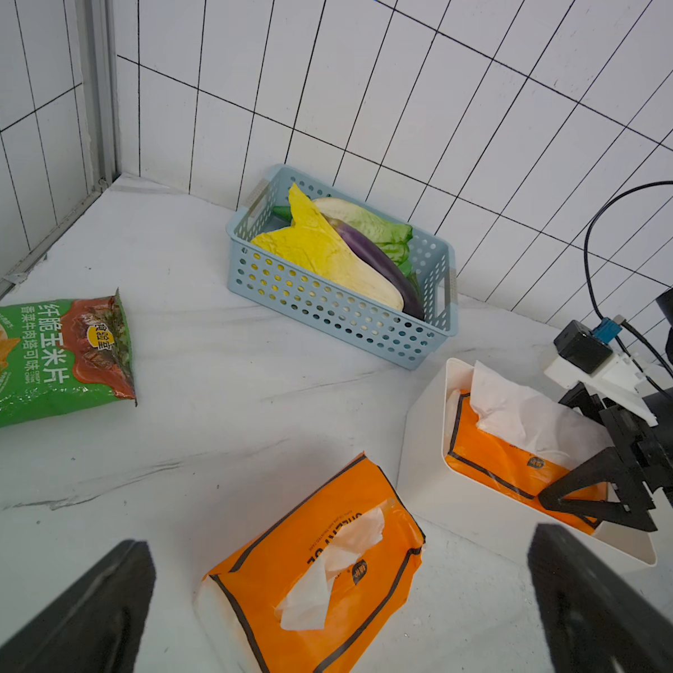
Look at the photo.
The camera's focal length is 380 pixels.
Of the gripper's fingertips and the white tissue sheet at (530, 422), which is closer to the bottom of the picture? The gripper's fingertips are nearer the bottom of the picture than the white tissue sheet at (530, 422).
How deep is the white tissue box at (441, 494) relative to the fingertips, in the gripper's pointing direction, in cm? 17.9 centimeters more.
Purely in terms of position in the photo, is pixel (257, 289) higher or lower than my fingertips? In the photo, pixel (257, 289) appears higher than the fingertips.
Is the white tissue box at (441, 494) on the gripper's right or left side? Right, as far as I can tell.
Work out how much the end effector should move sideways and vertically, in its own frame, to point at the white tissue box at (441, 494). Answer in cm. In gripper coordinates, pointing the fingers straight at the white tissue box at (441, 494) calls for a shift of 10.8 centimeters to the right and 18.0 centimeters down.
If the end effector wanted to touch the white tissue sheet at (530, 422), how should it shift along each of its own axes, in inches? It's 7.5 inches to the right, 5.1 inches down and 8.3 inches forward in the gripper's frame.
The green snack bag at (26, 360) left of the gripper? Yep
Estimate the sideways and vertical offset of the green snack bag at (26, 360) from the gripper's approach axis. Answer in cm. The alignment correction needed for the green snack bag at (26, 360) in the gripper's own frame is 23.6 centimeters to the left and 6.4 centimeters down.
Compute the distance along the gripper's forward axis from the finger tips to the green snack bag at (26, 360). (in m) Around 0.201 meters forward.
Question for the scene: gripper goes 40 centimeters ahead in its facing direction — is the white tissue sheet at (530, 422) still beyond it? Nope
